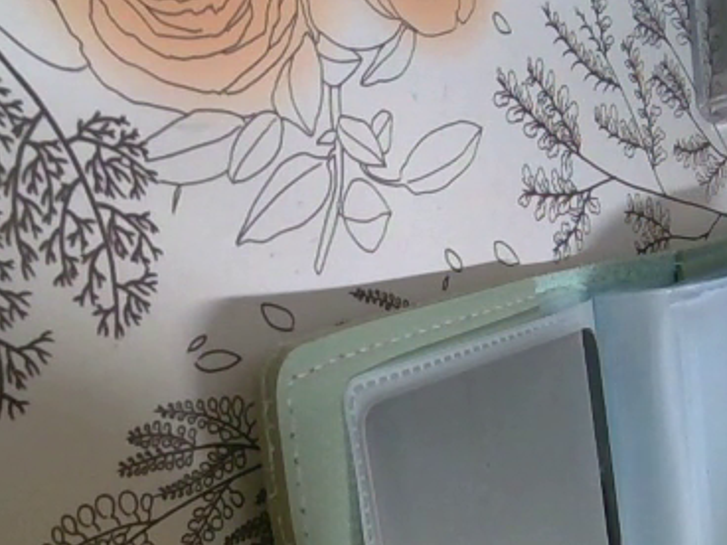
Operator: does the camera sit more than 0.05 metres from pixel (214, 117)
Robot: Yep
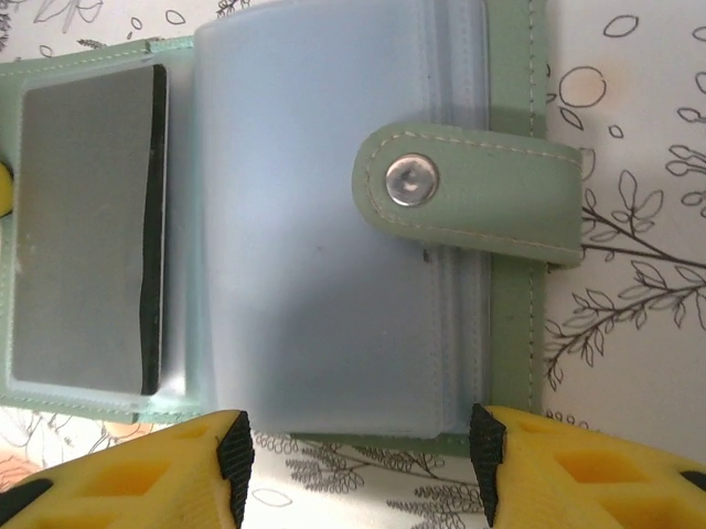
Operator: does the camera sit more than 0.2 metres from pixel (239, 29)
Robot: Nope
